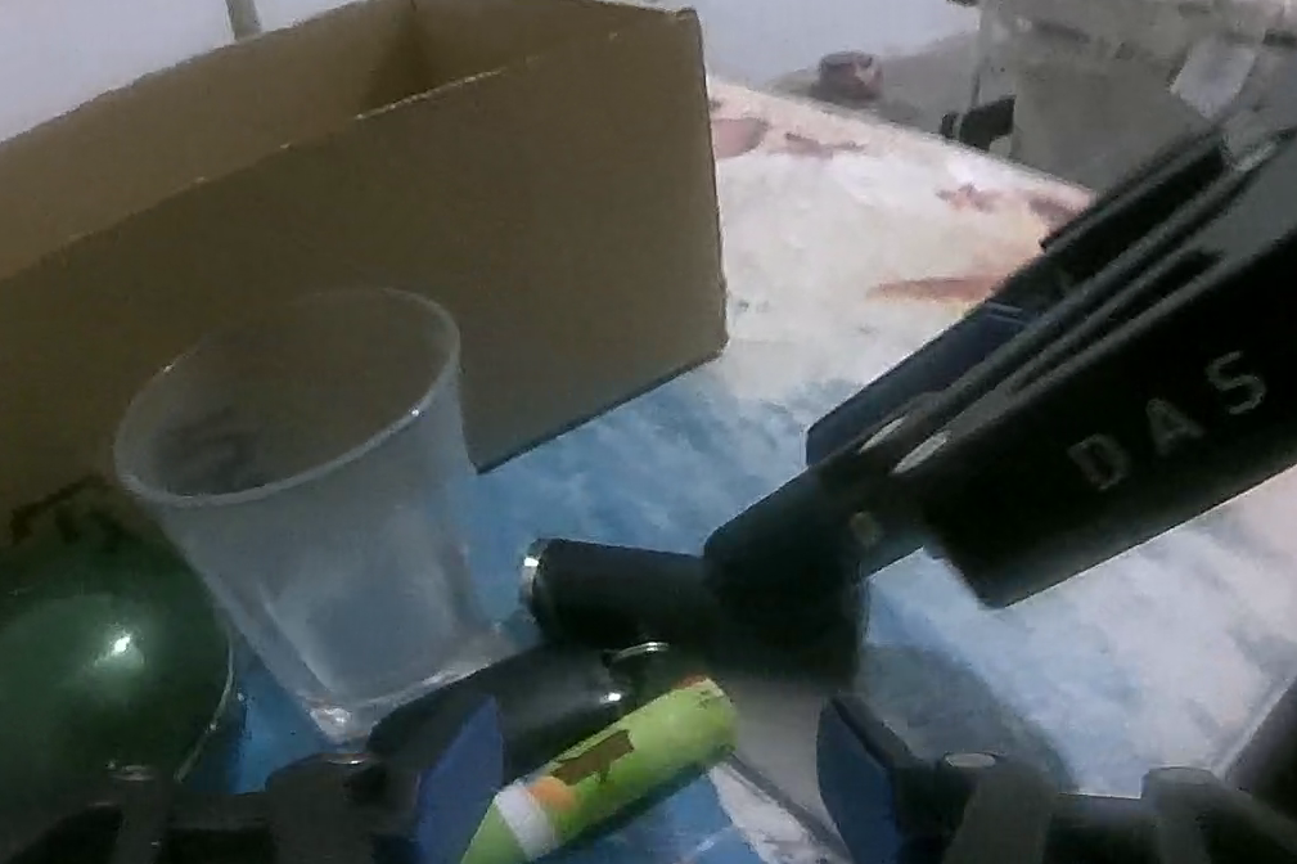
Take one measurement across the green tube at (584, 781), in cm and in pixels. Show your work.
Physical size ≈ 1.6 cm
Edges: (566, 750), (608, 822)
Apparent size = √((608 - 566)² + (822 - 750)²) = 83 px
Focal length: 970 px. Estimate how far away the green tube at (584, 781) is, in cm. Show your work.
Depth = focal length · physical size / apparent size = 970 · 1.6 / 83 = 18.7 cm
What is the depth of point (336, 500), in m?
0.164
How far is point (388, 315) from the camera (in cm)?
20.7
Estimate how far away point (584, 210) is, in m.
0.250
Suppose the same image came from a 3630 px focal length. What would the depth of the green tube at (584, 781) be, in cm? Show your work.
Depth = focal length · physical size / apparent size = 3630 · 1.6 / 83 = 70.0 cm
